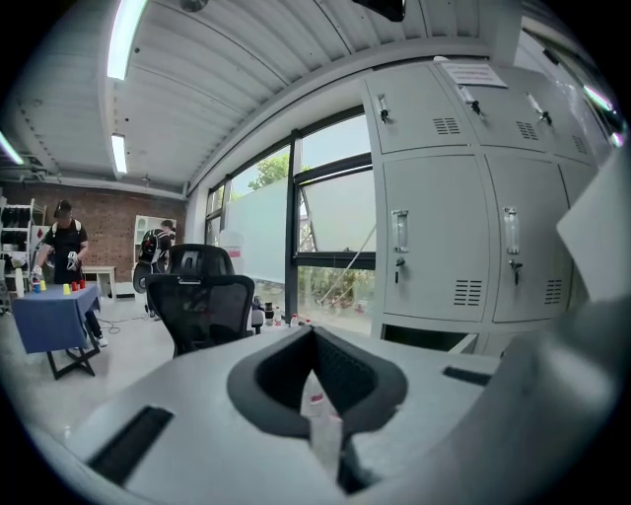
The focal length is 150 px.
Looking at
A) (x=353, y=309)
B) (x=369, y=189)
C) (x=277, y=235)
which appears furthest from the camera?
(x=277, y=235)

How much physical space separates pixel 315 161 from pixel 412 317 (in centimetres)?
161.4

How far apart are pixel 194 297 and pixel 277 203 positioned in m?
1.402

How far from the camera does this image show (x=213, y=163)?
6.875 ft

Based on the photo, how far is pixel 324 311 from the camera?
55.89 inches

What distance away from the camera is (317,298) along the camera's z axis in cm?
143.8

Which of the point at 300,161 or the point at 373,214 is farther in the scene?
the point at 300,161

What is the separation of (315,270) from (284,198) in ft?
2.893

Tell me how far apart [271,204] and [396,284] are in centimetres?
171.8

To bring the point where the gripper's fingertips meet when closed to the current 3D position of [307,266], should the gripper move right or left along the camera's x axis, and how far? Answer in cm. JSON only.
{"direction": "left", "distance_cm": 8.4}

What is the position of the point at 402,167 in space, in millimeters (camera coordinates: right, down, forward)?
(235, -227, 333)

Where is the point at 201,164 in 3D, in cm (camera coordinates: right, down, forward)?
(-225.8, -175.8, 229.1)

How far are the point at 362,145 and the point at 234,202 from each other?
2137 millimetres

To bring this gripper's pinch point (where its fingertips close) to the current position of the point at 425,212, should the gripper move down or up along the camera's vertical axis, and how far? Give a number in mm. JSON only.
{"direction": "up", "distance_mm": 150}

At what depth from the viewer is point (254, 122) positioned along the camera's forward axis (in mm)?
1389

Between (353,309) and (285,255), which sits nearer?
(353,309)

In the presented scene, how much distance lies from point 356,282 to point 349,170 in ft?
3.255

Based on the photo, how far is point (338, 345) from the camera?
0.075 metres

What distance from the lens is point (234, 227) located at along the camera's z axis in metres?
2.245

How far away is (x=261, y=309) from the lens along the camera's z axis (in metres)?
1.749

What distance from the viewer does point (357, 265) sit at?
1.130 metres

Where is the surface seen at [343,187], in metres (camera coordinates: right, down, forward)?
(0.262, -0.584, 1.277)

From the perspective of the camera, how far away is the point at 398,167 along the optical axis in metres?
0.338

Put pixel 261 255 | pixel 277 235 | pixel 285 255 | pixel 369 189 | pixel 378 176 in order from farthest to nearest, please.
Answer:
pixel 261 255 > pixel 277 235 > pixel 285 255 > pixel 369 189 > pixel 378 176

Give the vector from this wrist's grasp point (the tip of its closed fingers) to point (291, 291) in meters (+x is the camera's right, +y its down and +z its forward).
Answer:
(-0.240, 0.339, 1.328)

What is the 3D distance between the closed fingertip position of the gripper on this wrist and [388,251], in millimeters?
312
